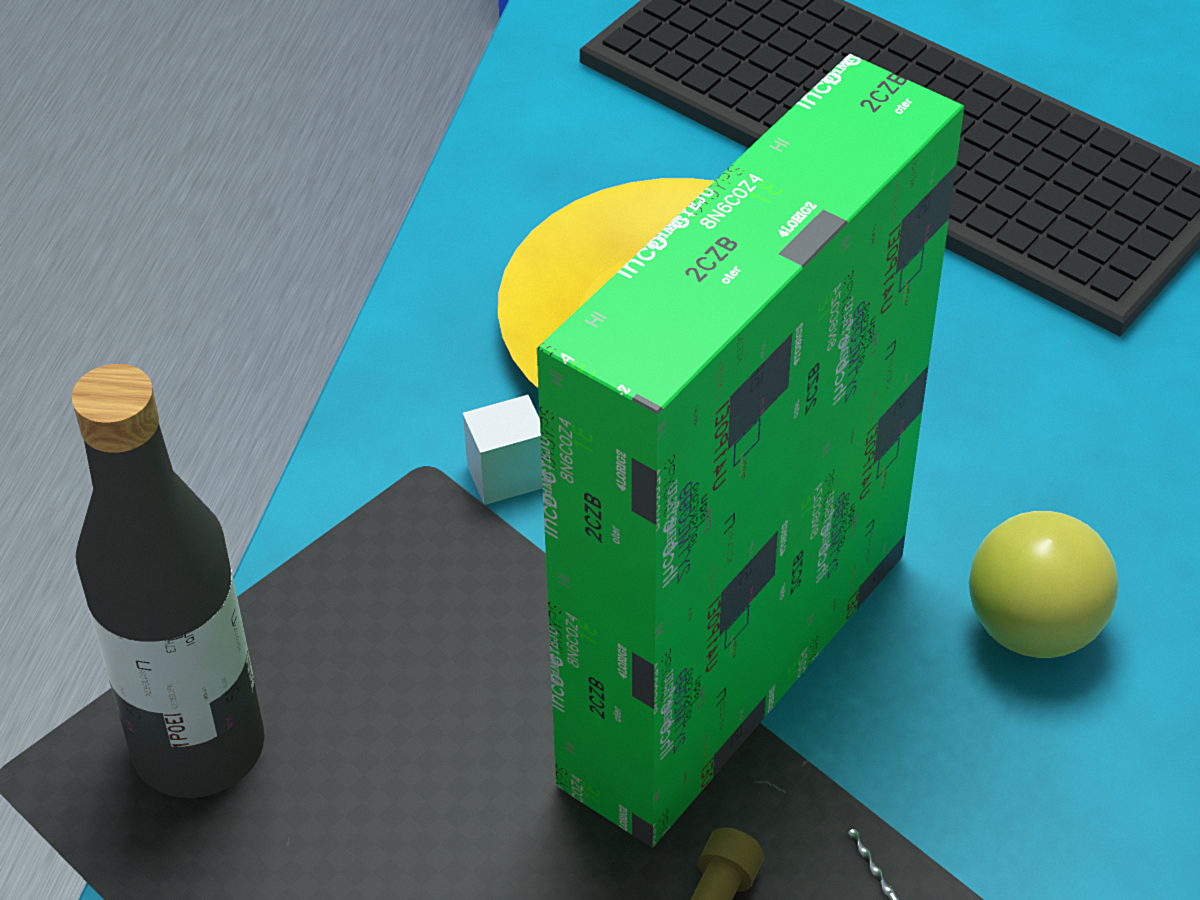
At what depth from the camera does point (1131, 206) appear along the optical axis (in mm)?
1259

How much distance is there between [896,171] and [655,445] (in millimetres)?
154

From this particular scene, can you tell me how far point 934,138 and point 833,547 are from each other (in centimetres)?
20.8

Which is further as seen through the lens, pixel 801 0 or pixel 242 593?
pixel 801 0

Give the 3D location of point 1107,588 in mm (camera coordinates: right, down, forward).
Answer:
(226, 62, 1049)

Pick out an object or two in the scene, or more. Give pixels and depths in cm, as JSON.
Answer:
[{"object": "bottle", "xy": [162, 598], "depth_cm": 93.6}, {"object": "keyboard", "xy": [1018, 151], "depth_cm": 128.9}]

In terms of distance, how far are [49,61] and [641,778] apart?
188.2 centimetres

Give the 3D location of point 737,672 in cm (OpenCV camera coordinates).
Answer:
(5.9, 9.5, 100.4)

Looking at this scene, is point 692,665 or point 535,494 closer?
point 692,665

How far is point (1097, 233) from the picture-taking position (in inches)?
49.22

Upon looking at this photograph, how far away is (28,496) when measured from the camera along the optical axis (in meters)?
2.24

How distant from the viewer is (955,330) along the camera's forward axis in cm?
122.4

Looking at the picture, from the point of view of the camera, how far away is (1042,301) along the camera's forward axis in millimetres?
1237

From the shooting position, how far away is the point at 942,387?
119.7 cm

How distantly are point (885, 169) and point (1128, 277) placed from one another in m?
0.38

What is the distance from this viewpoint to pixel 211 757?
1021 mm

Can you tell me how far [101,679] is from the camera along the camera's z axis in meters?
2.10

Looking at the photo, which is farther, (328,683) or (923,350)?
(328,683)
